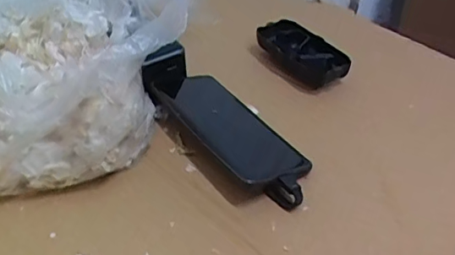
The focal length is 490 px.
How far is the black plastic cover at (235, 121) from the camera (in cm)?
43.1
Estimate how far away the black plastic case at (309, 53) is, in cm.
51.7
